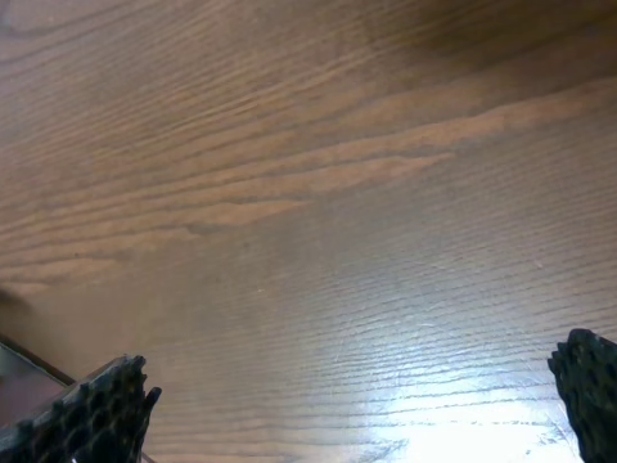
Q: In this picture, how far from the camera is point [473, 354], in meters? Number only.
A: 0.263
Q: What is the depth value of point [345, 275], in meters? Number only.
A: 0.292
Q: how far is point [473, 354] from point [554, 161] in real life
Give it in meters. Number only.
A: 0.131
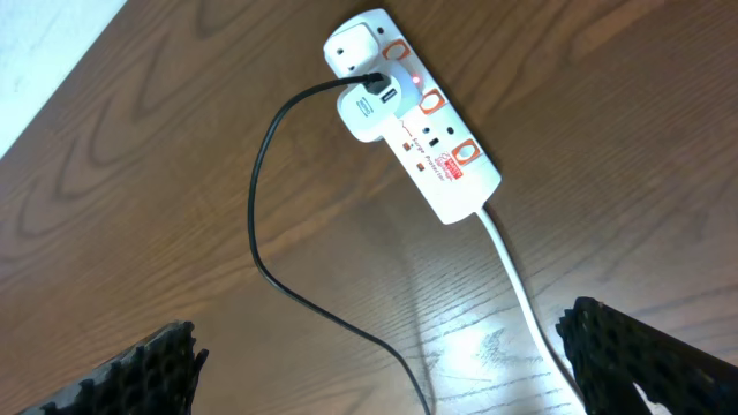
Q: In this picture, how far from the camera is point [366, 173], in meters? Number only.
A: 0.384
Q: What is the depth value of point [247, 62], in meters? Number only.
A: 0.403
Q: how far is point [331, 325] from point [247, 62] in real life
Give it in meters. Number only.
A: 0.306
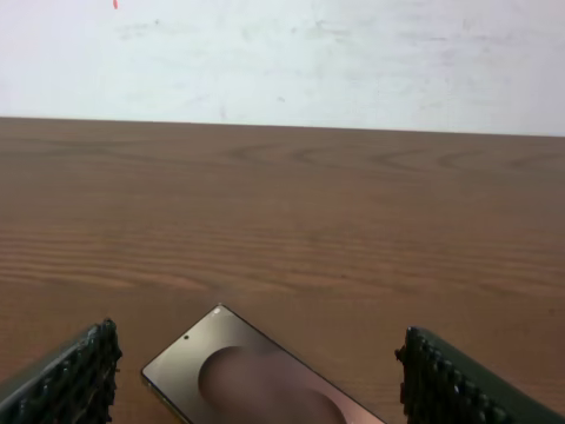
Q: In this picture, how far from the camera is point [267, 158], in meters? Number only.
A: 0.516
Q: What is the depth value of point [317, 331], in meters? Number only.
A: 0.291
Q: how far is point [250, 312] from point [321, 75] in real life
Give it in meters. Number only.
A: 0.394
